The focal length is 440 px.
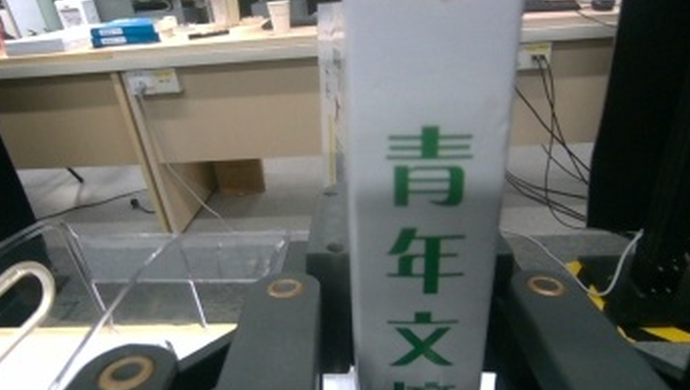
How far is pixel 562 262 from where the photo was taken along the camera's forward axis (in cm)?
140.8

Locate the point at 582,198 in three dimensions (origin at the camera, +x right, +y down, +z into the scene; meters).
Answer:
(0.953, 0.012, 1.733)

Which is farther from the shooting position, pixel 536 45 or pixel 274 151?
pixel 274 151

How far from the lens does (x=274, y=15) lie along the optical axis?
1.402 metres

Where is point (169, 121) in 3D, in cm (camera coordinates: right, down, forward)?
(-60.2, -25.3, 150.8)

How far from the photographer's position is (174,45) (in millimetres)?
1375

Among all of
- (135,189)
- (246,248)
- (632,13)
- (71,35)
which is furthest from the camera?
(135,189)

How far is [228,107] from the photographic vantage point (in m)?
1.460

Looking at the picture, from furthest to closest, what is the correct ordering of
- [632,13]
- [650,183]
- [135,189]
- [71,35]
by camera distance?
1. [135,189]
2. [71,35]
3. [650,183]
4. [632,13]

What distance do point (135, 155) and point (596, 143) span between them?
1508mm

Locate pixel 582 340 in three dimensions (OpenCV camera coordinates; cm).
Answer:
(3.3, 2.0, 6.0)

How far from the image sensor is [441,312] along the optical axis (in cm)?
7.0

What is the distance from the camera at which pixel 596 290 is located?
4.198 ft

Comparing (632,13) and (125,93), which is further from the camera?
(125,93)

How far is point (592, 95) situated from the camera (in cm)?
134.7

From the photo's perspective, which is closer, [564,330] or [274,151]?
[564,330]

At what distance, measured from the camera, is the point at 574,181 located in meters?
1.840

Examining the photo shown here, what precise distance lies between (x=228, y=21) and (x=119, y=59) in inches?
16.80

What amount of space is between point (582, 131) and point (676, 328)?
2.076 feet

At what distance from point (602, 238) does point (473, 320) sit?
168.0 cm

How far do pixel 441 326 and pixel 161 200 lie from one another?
5.727ft

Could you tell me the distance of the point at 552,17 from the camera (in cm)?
130.8

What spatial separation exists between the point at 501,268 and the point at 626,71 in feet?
4.025
